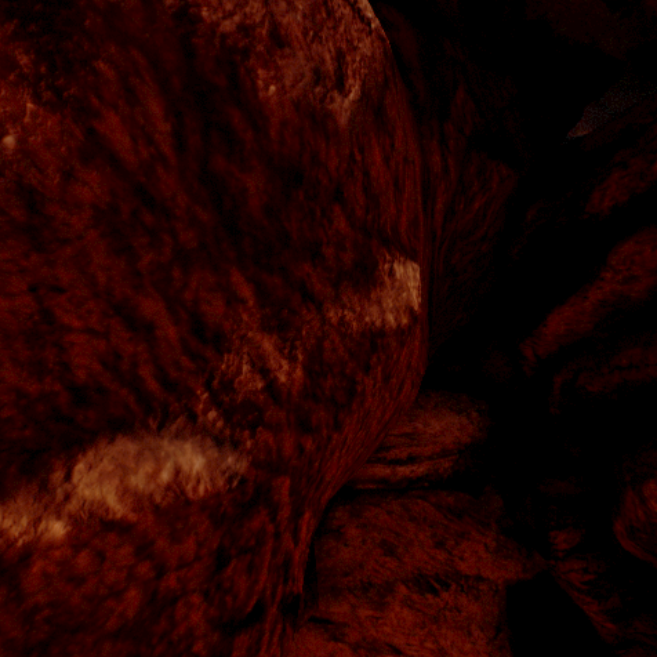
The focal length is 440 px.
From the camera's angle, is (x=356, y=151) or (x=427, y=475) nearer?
(x=356, y=151)

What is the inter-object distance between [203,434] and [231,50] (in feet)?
5.84

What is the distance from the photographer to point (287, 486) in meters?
2.59

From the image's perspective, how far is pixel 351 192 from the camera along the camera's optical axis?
9.29 feet

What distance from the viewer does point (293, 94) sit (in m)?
2.36

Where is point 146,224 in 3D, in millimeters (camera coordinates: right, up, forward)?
(-728, 424, 1867)

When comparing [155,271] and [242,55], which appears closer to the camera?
[155,271]

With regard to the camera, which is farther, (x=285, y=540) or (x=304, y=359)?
(x=285, y=540)

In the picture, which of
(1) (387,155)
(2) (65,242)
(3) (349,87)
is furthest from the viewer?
(1) (387,155)

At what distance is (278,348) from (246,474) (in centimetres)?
65

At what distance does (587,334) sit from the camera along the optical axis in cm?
629

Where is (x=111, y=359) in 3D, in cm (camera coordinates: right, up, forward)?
(-85, -12, 183)

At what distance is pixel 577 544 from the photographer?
7165mm

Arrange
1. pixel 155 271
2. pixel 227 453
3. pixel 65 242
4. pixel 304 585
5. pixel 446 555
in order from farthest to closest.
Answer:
1. pixel 446 555
2. pixel 304 585
3. pixel 227 453
4. pixel 155 271
5. pixel 65 242

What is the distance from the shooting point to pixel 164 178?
1912mm

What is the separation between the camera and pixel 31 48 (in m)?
1.54

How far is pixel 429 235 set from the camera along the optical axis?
15.2 ft

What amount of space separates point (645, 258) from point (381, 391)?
163 inches

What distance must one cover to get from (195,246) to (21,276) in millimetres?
694

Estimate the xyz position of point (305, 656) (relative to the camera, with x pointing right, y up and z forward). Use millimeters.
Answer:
(-356, -5705, 7776)

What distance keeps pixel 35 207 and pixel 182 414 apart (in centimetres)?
96

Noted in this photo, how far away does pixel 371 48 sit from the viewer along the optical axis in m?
2.97

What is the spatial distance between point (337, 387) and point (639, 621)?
775 cm
